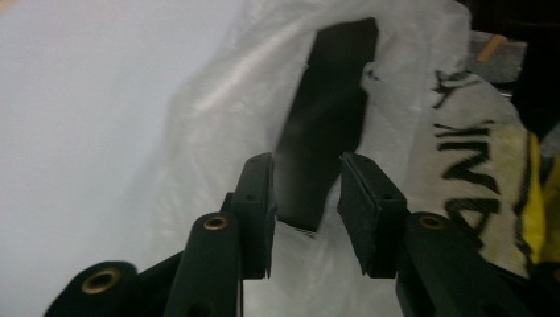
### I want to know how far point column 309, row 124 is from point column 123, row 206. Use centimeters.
16 cm.

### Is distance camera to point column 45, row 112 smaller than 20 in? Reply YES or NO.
YES.

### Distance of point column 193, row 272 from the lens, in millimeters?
55 mm.

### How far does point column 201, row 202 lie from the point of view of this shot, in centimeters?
21 cm.

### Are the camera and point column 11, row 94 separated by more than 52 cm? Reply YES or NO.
NO.

